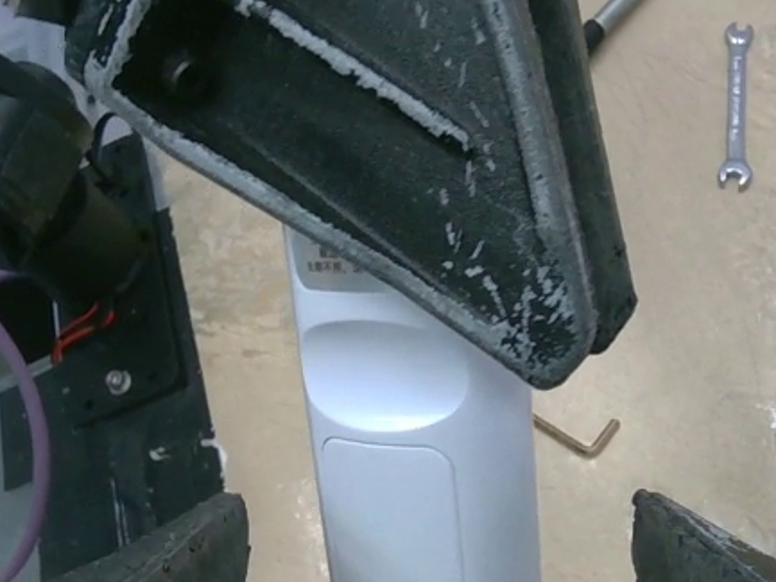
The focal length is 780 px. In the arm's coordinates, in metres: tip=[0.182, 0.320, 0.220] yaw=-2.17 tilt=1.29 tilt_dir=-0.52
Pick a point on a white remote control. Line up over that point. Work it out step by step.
White remote control: pixel (418, 403)
Spot straight below the gripper: (436, 511)
Offset right in the image ≈ 0.006 m (measured in the arm's xy plane; from this camera angle, the point appears left of the landing spot)
Offset up in the image ≈ 0.008 m
Image right, in the arm's axes = (cos(yaw), sin(yaw)) = (cos(-2.17), sin(-2.17)) = (-0.564, -0.826)
Image up, in the arm's axes = (-sin(yaw), cos(yaw)) = (0.826, -0.564)
Move = offset right · image right + offset up · image up = 0.006 · (-0.564, -0.826) + 0.008 · (0.826, -0.564) = (0.003, -0.009) m
Goal = tip + move = (0.182, 0.320) + (0.003, -0.009) = (0.185, 0.311) m
Length of the move = √(0.003² + (-0.009)²) = 0.009 m
Lined up already (within 0.02 m)? 0.009 < 0.02, so yes
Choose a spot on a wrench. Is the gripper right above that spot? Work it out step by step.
Wrench: pixel (741, 36)
Spot straight below the gripper: (436, 511)
Offset right in the image ≈ 0.118 m
Offset up in the image ≈ 0.311 m
Image right, in the arm's axes = (cos(yaw), sin(yaw)) = (cos(-2.17), sin(-2.17)) = (-0.564, -0.826)
Image up, in the arm's axes = (-sin(yaw), cos(yaw)) = (0.826, -0.564)
Move = offset right · image right + offset up · image up = 0.118 · (-0.564, -0.826) + 0.311 · (0.826, -0.564) = (0.190, -0.273) m
Goal = tip + move = (0.182, 0.320) + (0.190, -0.273) = (0.372, 0.047) m
Length of the move = √(0.190² + (-0.273)²) = 0.333 m
Lined up (within 0.02 m)? 0.333 ≥ 0.02, so no
